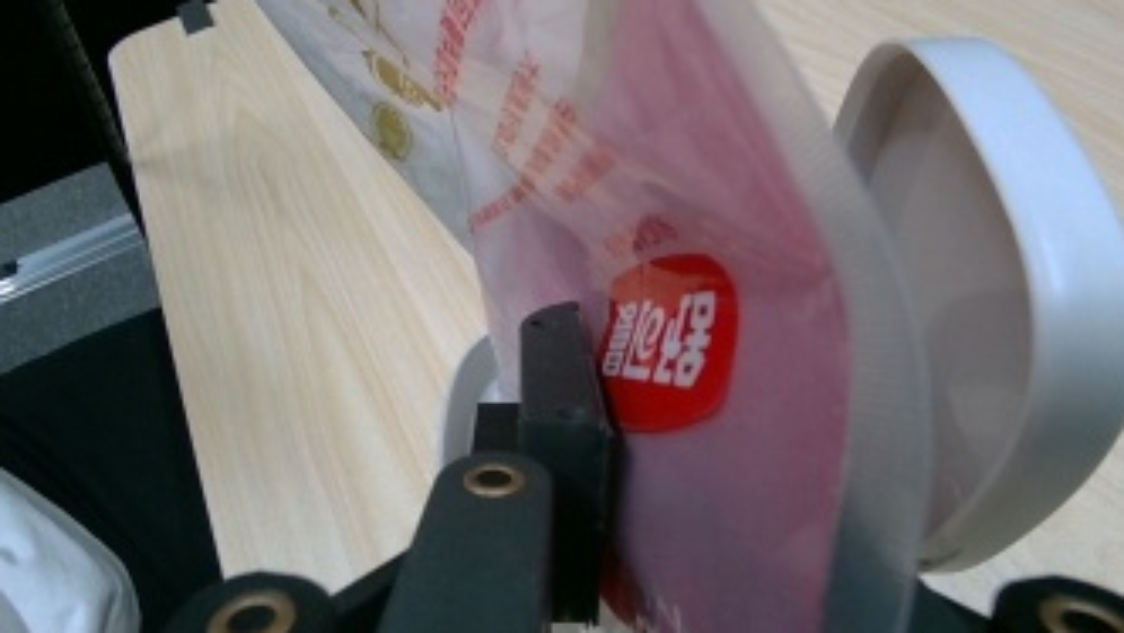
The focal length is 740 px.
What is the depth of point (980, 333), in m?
0.10
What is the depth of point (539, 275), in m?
0.14
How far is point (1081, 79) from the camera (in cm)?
35.1
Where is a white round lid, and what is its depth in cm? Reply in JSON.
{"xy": [1024, 272], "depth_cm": 8.2}
